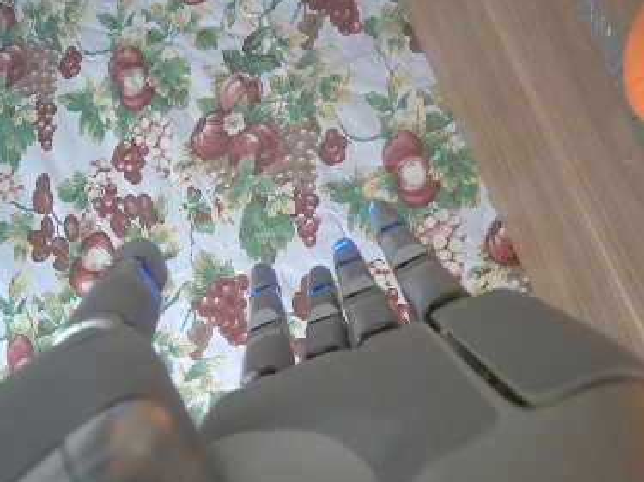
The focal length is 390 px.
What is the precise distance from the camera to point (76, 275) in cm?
53.8

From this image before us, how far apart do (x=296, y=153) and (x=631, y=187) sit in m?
0.36

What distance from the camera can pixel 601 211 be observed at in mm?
317

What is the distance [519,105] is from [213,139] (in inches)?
14.93

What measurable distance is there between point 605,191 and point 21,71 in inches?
30.26

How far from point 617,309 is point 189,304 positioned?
47.4 centimetres

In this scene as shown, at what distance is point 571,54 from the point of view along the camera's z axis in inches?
11.18

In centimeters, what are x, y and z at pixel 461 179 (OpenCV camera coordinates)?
(17.9, -7.3, 51.4)

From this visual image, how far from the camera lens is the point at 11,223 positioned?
0.56 meters

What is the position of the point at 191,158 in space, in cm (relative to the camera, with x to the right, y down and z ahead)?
(-18.7, -10.7, 54.3)

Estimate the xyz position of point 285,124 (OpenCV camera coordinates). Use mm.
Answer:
(-52, -147, 537)

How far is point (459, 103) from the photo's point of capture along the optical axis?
484 mm

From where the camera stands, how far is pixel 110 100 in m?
0.57

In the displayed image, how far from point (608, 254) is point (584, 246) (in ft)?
0.09

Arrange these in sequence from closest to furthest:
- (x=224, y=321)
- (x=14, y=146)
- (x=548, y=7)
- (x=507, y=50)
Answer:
(x=548, y=7) < (x=507, y=50) < (x=224, y=321) < (x=14, y=146)

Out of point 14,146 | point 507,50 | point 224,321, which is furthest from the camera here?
point 14,146

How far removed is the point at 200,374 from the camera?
0.51m

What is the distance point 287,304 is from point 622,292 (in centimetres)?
34.8

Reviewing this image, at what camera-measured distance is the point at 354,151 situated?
20.71 inches

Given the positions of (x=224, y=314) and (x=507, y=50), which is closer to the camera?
(x=507, y=50)

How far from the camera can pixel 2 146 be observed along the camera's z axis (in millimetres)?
576

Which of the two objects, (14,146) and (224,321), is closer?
(224,321)

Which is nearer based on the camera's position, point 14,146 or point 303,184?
point 303,184
